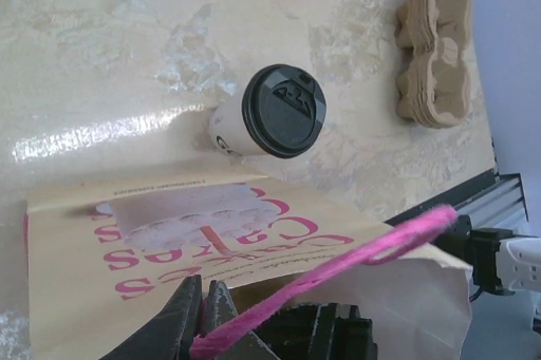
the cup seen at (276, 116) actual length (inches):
4.6
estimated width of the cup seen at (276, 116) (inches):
3.2
